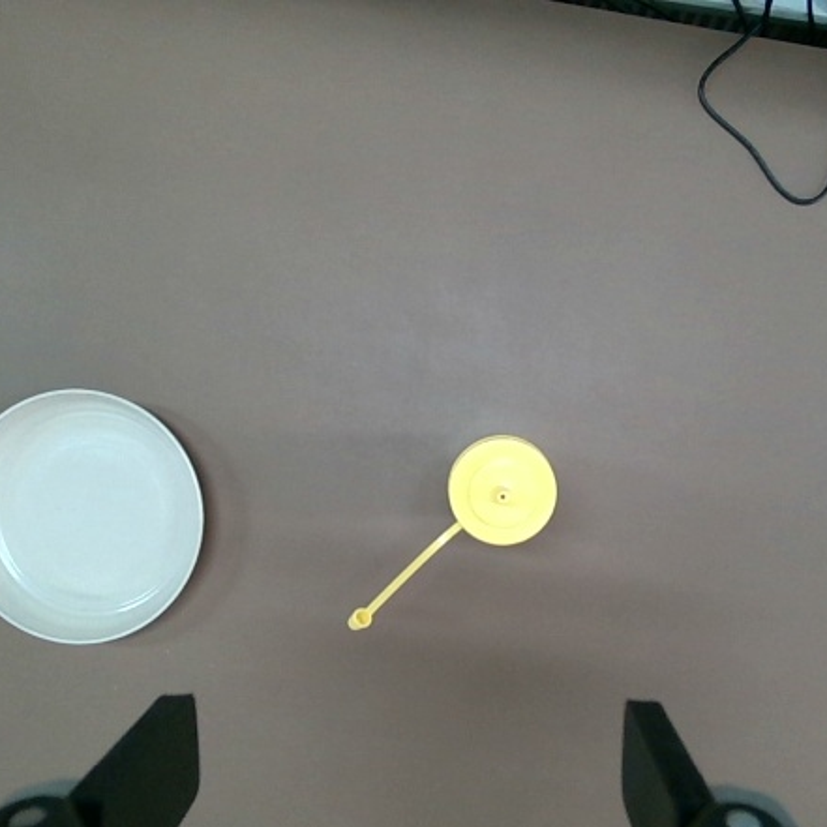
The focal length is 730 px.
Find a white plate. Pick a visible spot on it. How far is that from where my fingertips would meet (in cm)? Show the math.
Where the fingertips would meet: pixel (416, 717), depth ~ 16.4 cm
White plate: pixel (77, 516), depth ~ 57.7 cm
Ahead = object depth - fingertip depth = 57.7 - 16.4 = 41.3 cm
Right of the fingertips ~ -29.8 cm
Down from the fingertips ~ -0.9 cm
Distance = sqrt(ahead**2 + right**2 + down**2) = sqrt(41.3**2 + (-29.8)**2 + (-0.9)**2) = 50.9 cm
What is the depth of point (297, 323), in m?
0.576
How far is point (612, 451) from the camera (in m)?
0.574
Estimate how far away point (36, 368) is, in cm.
58.1
